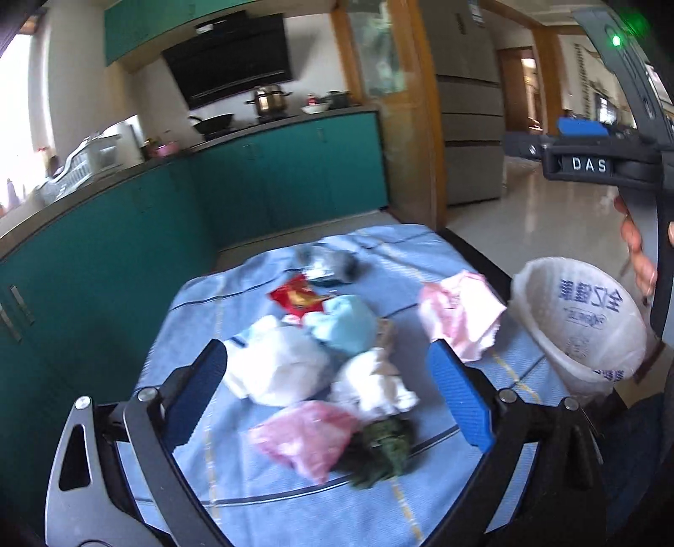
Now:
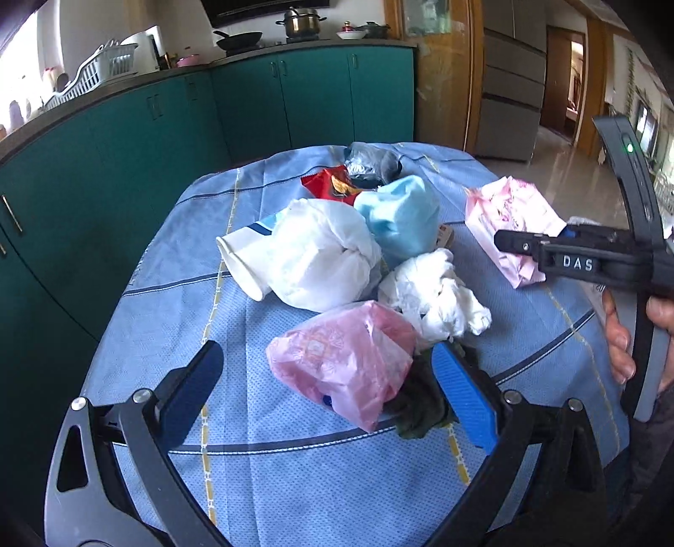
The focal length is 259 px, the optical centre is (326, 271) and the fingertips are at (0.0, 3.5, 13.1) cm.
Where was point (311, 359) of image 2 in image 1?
[273, 440]
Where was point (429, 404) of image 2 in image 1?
[372, 465]
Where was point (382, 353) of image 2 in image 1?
[321, 435]
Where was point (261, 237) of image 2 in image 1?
[240, 351]
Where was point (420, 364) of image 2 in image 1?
[360, 436]
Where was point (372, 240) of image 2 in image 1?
[316, 352]
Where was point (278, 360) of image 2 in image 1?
[255, 441]
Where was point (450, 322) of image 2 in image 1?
[379, 406]
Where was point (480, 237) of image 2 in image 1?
[423, 320]
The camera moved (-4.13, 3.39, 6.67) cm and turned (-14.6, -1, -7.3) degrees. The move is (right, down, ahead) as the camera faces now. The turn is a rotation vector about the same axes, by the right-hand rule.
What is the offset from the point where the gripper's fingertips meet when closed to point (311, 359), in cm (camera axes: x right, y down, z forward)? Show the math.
Same point in image 1: (273, 440)
Lens distortion: too large to triangulate
Estimated depth ≈ 11.7 cm
Right of the camera = (x - centre x) · depth / focal length = (311 - 326) · 11.7 / 259 = -0.7 cm
Down from the camera = (y - centre y) · depth / focal length = (359 - 271) · 11.7 / 259 = 4.0 cm
From the fingertips = (right, down, depth) - fingertips = (-0.7, 4.0, 11.7) - (0.0, 3.5, 13.1) = (-0.7, 0.5, -1.4) cm
Would closing now pinch that exact spot? yes
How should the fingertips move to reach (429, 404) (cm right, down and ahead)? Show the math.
Same point in image 1: (372, 465)
Lens distortion: too large to triangulate
Estimated depth ≈ 13.8 cm
Right of the camera ≈ 6.5 cm
Down from the camera ≈ 8.4 cm
From the fingertips = (right, down, depth) - fingertips = (6.5, 8.4, 13.8) - (0.0, 3.5, 13.1) = (6.5, 4.9, 0.7) cm
Would closing now pinch that exact spot? no
